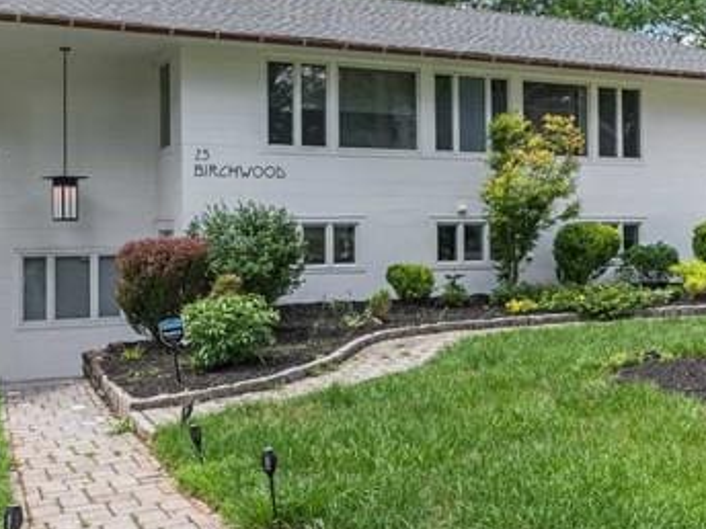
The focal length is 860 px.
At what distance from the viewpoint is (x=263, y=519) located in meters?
4.20

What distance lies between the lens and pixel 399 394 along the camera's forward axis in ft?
23.0

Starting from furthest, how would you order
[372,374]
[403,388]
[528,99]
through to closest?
[528,99] > [372,374] > [403,388]

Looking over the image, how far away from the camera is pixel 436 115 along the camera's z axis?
44.2 feet

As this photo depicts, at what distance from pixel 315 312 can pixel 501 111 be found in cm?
472

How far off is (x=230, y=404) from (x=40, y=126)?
7.02 meters

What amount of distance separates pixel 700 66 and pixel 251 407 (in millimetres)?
11854

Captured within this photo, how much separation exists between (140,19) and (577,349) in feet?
23.4

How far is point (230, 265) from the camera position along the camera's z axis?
10368 mm

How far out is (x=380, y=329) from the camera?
11.0 metres

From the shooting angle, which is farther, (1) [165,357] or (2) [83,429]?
(1) [165,357]

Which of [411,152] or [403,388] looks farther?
[411,152]

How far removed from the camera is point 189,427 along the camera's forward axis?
5849mm

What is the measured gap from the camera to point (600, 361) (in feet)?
25.6

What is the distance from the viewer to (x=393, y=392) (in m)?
7.14

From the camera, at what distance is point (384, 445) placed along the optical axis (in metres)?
5.29

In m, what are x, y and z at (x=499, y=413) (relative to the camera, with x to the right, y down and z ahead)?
(1.02, 1.03, 6.06)

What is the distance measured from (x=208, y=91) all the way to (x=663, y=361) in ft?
23.6

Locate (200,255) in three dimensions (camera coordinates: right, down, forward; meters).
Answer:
(-1.82, -0.12, 10.20)

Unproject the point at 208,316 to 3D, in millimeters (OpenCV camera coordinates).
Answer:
(-1473, 525, 8781)

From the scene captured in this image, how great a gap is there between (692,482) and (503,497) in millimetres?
972

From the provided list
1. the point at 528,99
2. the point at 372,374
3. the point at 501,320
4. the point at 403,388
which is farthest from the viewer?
the point at 528,99

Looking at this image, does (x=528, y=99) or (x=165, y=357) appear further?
(x=528, y=99)
